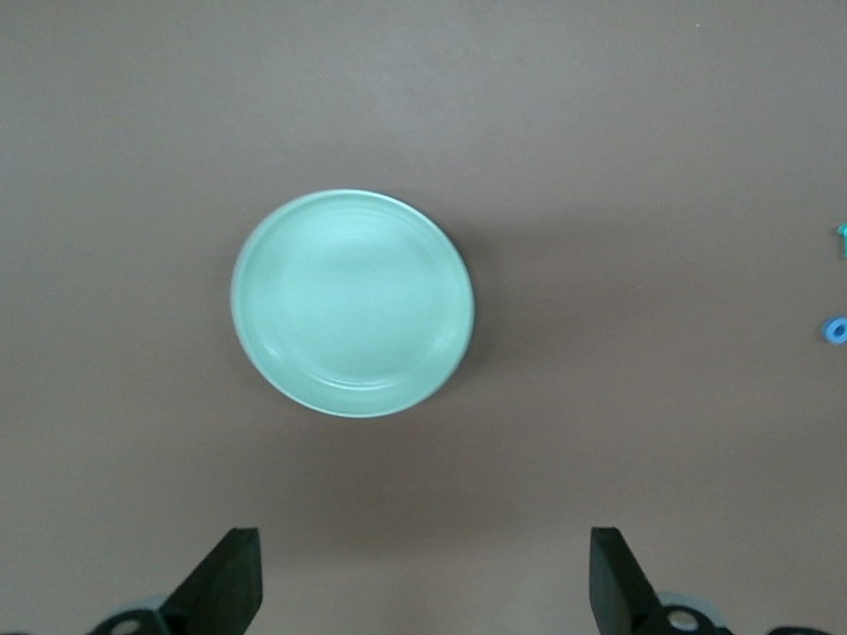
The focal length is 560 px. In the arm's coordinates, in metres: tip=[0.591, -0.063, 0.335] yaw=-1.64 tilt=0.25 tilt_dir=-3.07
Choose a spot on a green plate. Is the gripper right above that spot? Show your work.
Green plate: at (353, 297)
Spot straight below the gripper: (434, 272)
Offset right in the image ≈ -0.071 m
Offset up in the image ≈ -0.020 m
Image right, in the arm's axes = (cos(yaw), sin(yaw)) = (cos(-1.64), sin(-1.64)) = (-0.069, -0.998)
Image up, in the arm's axes = (-sin(yaw), cos(yaw)) = (0.998, -0.069)
Move = offset right × image right + offset up × image up = -0.071 × (-0.069, -0.998) + (-0.020) × (0.998, -0.069) = (-0.015, 0.072) m
New position = tip + move = (0.591, -0.063) + (-0.015, 0.072) = (0.576, 0.009) m
Distance to move = √((-0.015)² + 0.072²) = 0.074 m
Lined up (within 0.02 m)? 0.074 ≥ 0.02, so no
